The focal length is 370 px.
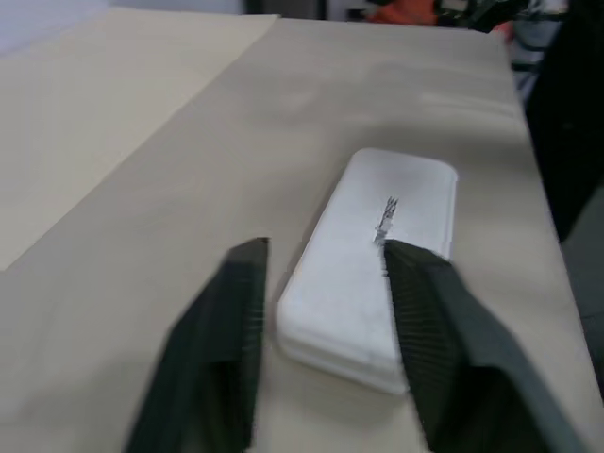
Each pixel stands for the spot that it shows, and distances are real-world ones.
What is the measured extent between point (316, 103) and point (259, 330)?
0.384 meters

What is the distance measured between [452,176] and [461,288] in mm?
234

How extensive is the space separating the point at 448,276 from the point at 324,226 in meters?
0.159

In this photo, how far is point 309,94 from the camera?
440mm

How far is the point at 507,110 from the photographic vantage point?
1.327 feet

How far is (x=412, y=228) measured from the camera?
236 mm

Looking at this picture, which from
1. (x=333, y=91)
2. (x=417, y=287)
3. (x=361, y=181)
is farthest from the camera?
(x=333, y=91)

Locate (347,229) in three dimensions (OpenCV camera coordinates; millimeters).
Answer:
(28, 1, 232)

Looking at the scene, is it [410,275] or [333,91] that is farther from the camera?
[333,91]

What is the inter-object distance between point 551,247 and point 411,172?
11.1cm

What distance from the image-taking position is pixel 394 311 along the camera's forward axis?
0.301 ft

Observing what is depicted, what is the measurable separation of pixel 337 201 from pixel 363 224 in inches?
1.06

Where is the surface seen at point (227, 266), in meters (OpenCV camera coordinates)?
(-0.016, 0.008, 0.079)

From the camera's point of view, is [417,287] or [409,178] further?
[409,178]

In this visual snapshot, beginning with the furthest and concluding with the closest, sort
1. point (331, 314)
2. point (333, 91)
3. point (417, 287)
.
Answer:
1. point (333, 91)
2. point (331, 314)
3. point (417, 287)

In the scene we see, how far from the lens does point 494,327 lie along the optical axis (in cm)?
6.7

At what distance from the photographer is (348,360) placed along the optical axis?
18.2 cm

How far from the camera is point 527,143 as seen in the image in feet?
1.168

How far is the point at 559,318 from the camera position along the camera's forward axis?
0.721 feet

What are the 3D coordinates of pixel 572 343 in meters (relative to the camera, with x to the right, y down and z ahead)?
(0.153, 0.065, 0.207)

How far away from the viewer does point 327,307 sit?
189 mm
